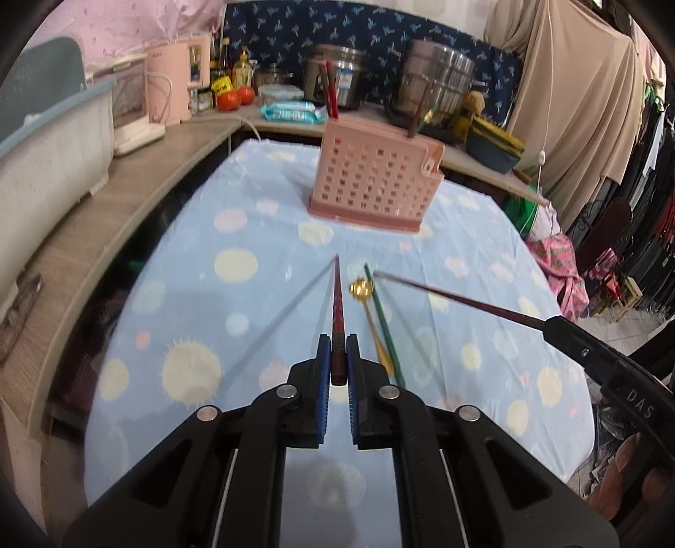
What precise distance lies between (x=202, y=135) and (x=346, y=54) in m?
0.63

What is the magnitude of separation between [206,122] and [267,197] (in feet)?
1.21

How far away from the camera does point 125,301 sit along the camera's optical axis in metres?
0.23

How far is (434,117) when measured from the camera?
766 millimetres

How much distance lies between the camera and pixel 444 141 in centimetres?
82.5

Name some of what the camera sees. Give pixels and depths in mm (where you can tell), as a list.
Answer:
- green chopstick [381,316]: 286 mm
- dark red chopstick [338,307]
- pink perforated holder [373,185]: 346 mm
- gold spoon [363,290]: 298 mm

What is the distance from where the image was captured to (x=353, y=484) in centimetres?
16.4

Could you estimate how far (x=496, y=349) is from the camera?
0.28m

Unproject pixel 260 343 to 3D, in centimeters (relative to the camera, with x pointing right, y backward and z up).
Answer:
(-7.5, -23.6, -6.8)

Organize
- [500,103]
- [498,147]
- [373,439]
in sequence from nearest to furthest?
1. [373,439]
2. [498,147]
3. [500,103]

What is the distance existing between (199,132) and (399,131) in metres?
0.44

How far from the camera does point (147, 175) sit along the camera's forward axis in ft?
1.04

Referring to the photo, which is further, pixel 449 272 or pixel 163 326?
pixel 449 272

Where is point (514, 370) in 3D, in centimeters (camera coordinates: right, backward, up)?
(23.1, -26.4, -12.7)

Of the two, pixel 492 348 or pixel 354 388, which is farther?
pixel 492 348

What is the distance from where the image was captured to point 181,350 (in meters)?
0.21

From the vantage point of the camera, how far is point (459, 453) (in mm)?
48

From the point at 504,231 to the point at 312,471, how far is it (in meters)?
0.60
